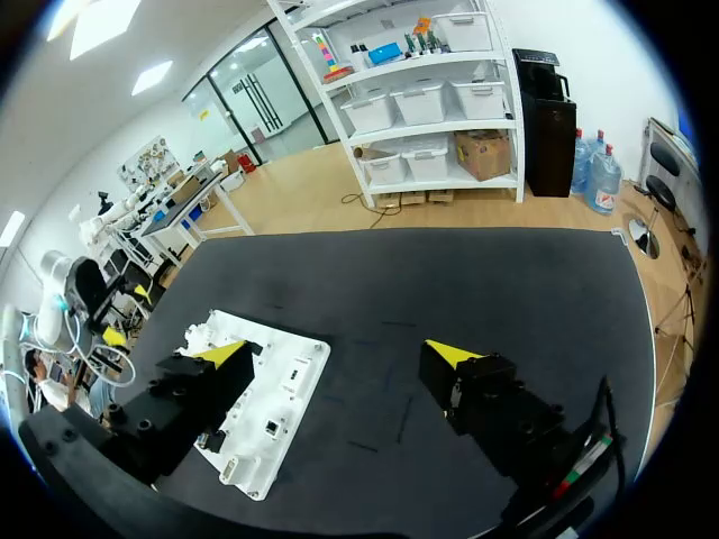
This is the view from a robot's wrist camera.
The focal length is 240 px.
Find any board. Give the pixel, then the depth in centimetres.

column 287, row 386, 25.7 centimetres

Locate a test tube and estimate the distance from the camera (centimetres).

No test tube in view, so I can't say.

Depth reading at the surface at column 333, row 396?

It's roughly 25.4 centimetres from the lens.

